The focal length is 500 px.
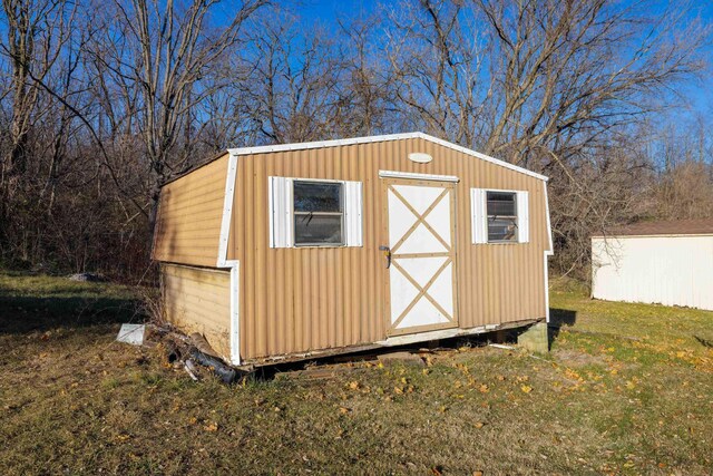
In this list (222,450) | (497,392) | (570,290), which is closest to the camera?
(222,450)

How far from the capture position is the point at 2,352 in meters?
7.10

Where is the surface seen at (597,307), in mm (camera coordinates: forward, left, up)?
(15227, -7374, -2112)

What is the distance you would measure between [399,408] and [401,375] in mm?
1250

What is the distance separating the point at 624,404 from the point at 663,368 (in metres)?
2.12

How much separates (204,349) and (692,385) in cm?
642

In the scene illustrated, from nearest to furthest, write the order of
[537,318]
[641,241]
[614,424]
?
[614,424]
[537,318]
[641,241]

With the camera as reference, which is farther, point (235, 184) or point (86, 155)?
point (86, 155)

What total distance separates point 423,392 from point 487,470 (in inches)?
79.2

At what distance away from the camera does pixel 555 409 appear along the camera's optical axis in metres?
5.69

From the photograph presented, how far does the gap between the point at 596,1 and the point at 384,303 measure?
696 inches

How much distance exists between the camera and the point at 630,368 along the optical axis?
7457mm

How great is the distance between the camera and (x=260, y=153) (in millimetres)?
5996

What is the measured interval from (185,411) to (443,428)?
103 inches

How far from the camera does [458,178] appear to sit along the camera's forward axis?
785 cm

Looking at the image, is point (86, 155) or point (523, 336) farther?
point (86, 155)

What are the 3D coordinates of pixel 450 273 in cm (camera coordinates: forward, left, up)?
(765, -145, -55)

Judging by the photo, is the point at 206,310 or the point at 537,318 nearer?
the point at 206,310

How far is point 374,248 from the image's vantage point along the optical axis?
6891mm

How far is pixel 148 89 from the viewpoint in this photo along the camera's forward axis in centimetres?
1475

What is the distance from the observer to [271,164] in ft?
20.0

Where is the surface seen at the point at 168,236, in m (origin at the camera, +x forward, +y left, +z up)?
(8.35, 3.15, 0.02)

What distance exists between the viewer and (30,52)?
17719mm
